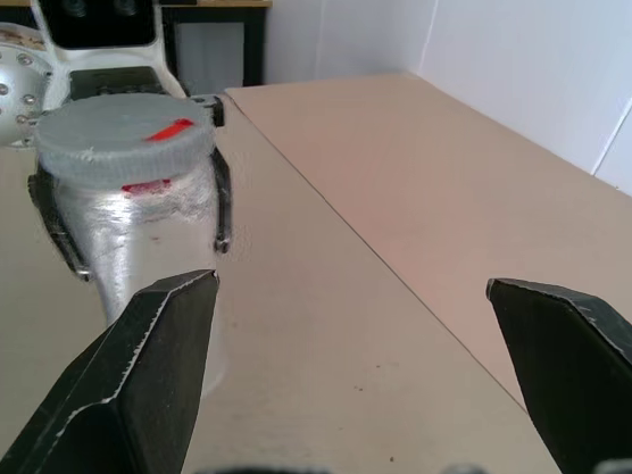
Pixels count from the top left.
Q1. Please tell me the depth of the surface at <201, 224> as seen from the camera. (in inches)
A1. 5.6in.

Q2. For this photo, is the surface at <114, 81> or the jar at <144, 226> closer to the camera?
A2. The jar at <144, 226>.

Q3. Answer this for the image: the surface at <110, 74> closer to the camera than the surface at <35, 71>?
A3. Yep.

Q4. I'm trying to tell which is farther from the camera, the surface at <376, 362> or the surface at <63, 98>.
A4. The surface at <376, 362>.

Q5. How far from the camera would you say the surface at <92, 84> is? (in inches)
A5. 6.9in.

